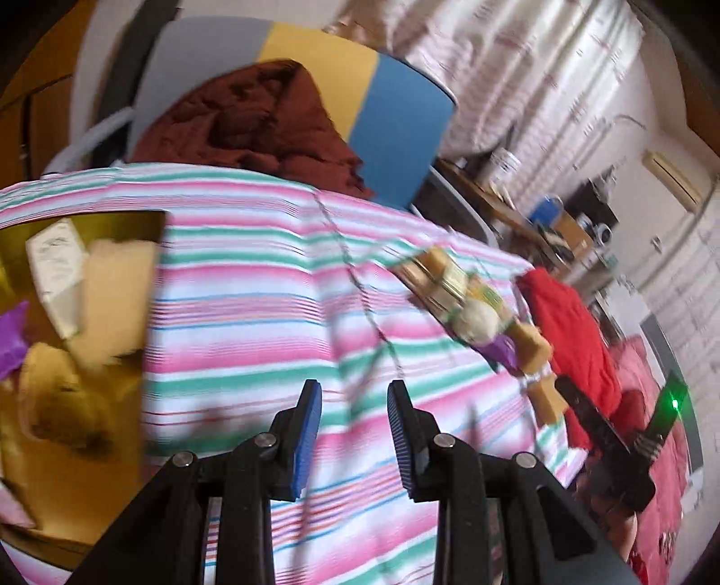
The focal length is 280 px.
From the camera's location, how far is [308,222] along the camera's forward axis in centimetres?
36.4

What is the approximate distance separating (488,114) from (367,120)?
2.107 feet

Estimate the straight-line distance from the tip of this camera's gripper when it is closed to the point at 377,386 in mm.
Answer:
109

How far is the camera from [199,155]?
58.8cm

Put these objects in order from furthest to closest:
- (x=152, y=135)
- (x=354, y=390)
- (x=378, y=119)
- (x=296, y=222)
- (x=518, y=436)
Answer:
(x=378, y=119), (x=152, y=135), (x=296, y=222), (x=518, y=436), (x=354, y=390)

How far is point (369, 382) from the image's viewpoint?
0.235 m

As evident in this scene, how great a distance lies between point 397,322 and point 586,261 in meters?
2.380

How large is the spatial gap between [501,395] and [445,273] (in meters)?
0.173

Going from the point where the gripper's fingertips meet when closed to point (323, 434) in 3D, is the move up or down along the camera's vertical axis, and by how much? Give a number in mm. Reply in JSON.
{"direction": "down", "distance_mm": 55}

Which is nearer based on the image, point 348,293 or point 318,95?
point 348,293

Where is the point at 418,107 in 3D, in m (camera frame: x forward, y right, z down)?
(0.787, 0.237, -0.758)

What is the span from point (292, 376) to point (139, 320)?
0.410 feet

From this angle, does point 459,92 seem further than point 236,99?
Yes

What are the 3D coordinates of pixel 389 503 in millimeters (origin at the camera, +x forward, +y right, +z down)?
(174, 27, 144)

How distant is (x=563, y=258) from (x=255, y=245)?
6.566 ft

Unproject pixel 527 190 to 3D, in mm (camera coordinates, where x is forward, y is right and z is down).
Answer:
(1326, 1058, -754)

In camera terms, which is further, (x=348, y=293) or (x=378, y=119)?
(x=378, y=119)

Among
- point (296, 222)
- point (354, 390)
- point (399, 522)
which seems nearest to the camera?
point (399, 522)

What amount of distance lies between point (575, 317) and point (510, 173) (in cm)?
92.0

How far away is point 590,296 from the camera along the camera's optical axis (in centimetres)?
203.6

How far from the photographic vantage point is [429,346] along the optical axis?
0.988ft

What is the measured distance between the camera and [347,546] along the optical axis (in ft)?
0.461

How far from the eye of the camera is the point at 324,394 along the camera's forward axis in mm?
217

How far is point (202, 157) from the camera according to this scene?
586mm

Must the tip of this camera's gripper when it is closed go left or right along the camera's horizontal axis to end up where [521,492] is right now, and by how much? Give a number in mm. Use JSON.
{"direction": "right", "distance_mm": 44}

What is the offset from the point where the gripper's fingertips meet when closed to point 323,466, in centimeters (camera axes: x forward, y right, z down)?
(4.2, -2.1, 7.2)

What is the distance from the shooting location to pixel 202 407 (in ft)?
0.550
